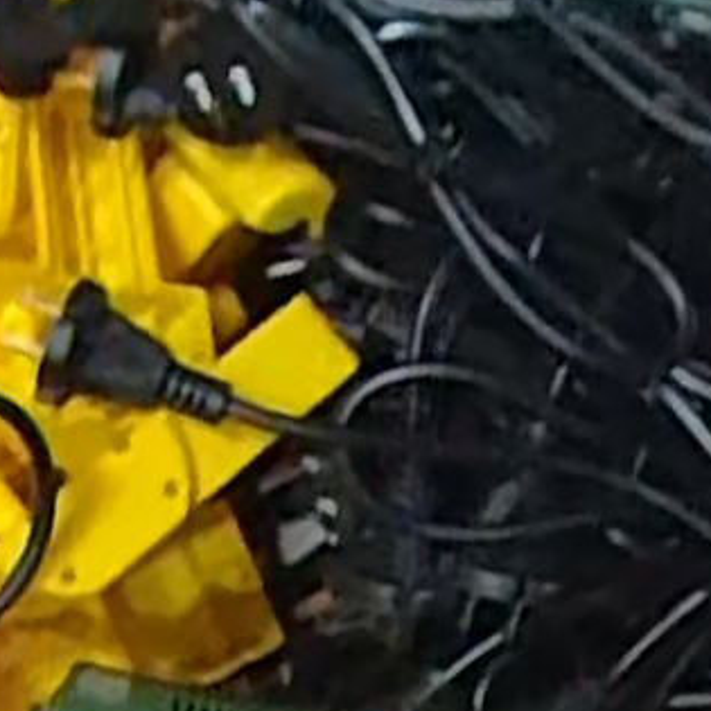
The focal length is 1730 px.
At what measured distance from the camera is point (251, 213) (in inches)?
18.20

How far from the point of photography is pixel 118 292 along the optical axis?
470 millimetres

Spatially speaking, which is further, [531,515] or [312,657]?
[312,657]

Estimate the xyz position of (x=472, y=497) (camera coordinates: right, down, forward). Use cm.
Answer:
(3.0, 3.6, 44.1)

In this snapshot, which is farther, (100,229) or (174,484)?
(100,229)

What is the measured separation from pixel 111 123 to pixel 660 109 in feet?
0.466

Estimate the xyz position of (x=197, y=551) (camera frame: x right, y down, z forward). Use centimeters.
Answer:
(-4.6, 5.7, 50.0)

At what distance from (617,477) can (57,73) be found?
0.595 ft

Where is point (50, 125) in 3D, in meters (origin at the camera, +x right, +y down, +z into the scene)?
(-0.085, -0.064, 0.485)

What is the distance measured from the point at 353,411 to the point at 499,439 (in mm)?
37

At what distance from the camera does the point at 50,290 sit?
0.453 m

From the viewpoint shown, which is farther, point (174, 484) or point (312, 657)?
point (312, 657)

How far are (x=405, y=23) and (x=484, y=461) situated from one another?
11.8cm

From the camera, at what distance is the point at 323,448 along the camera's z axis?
0.438m

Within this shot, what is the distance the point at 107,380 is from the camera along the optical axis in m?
0.432

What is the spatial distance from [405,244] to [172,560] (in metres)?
0.115

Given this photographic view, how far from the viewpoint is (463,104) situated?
46.9 centimetres

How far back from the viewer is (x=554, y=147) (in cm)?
46.6

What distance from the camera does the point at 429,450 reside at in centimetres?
43.8

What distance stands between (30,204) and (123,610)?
12.0cm

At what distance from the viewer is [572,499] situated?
0.436 m
